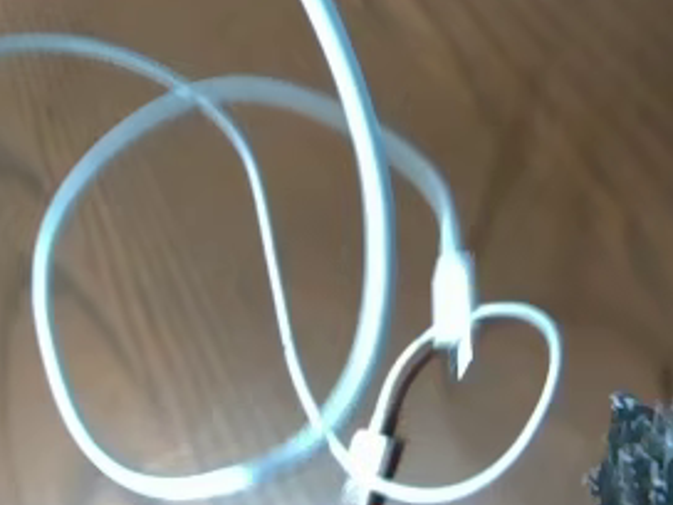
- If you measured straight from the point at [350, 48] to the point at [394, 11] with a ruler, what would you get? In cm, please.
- 2.9 centimetres
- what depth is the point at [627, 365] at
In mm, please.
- 277 millimetres
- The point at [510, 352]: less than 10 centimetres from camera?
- No
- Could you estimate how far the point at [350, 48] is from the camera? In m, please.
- 0.363 metres
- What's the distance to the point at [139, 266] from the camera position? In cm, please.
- 36.7 centimetres
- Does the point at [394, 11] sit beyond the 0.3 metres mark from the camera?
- Yes
